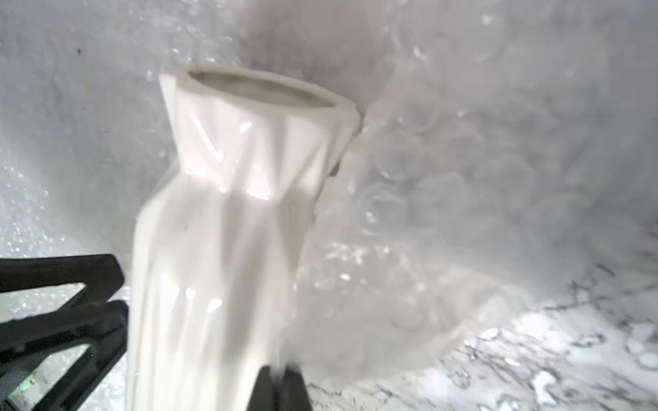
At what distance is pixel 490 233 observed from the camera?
0.382 feet

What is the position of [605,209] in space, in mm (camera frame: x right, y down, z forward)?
(67, 0, 104)

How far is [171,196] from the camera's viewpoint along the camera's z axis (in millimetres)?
108

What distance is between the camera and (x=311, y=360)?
150 millimetres

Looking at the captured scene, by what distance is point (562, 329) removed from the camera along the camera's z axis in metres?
0.12

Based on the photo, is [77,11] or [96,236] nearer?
[77,11]

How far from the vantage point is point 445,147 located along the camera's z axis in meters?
0.12

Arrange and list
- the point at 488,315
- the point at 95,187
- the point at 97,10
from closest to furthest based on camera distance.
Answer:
the point at 488,315
the point at 97,10
the point at 95,187

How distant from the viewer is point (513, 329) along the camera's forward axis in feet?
0.40

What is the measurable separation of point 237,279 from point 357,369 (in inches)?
2.59

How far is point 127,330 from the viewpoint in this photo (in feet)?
0.44

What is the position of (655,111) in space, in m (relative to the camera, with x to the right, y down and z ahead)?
(0.073, -0.020, 0.095)

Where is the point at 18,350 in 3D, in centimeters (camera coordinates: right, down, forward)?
(-9.8, 4.3, 11.1)

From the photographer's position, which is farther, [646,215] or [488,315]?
[488,315]

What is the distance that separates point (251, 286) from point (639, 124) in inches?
3.92

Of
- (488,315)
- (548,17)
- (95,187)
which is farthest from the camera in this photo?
(95,187)

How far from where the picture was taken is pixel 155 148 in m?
0.16

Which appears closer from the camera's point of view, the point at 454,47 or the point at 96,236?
the point at 454,47

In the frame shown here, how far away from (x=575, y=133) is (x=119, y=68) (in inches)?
6.80

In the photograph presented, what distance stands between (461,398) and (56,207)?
227mm

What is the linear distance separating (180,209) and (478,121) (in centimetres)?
8.7

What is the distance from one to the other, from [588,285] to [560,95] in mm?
46

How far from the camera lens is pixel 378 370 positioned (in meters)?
0.14
